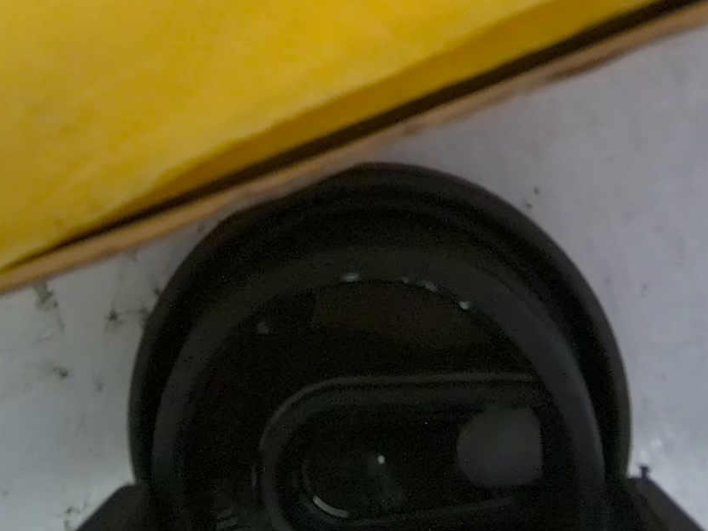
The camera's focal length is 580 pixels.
Who's closer to the camera, the spot at pixel (315, 361) or the spot at pixel (2, 434)?
Answer:
spot at pixel (315, 361)
checking depth order, the spot at pixel (600, 498) or the spot at pixel (31, 422) nearer the camera?
Answer:
spot at pixel (600, 498)
What's the length of the vector from the spot at pixel (315, 361) to the spot at pixel (600, 498), in m? Leave out the unit.
Answer:
0.049
